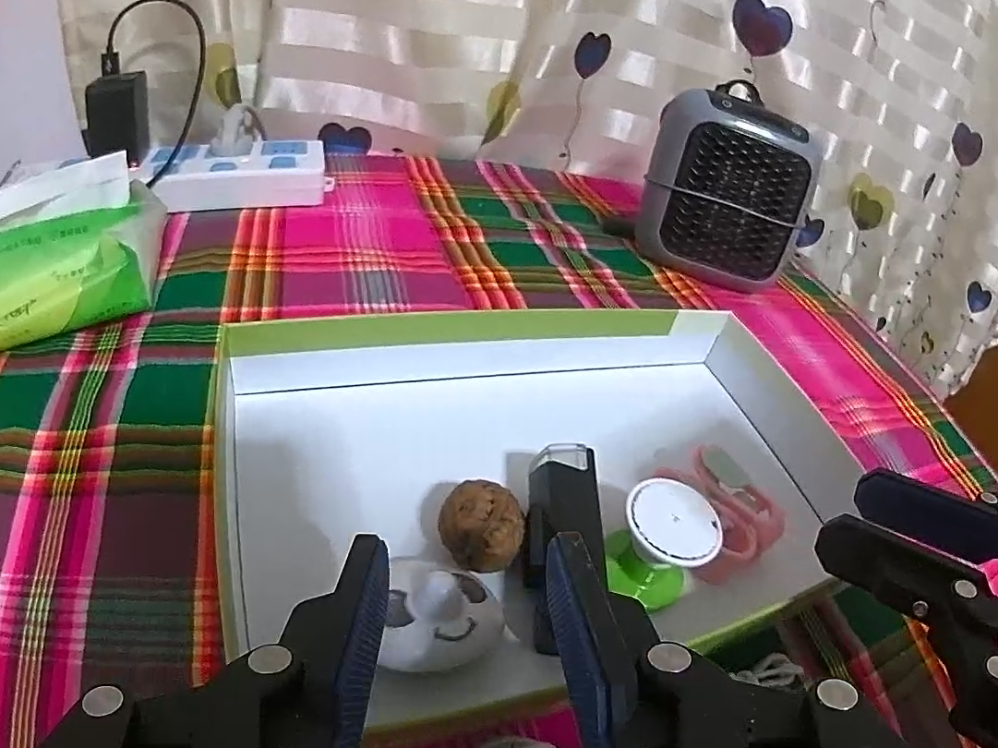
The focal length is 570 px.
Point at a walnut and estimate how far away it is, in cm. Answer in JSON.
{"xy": [478, 521], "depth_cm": 16.6}
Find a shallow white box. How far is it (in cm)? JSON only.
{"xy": [351, 421], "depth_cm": 21.6}
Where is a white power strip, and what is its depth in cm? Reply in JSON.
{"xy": [279, 171], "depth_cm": 33.9}
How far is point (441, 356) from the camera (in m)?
0.233
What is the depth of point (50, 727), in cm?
10.9
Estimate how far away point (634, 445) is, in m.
0.235
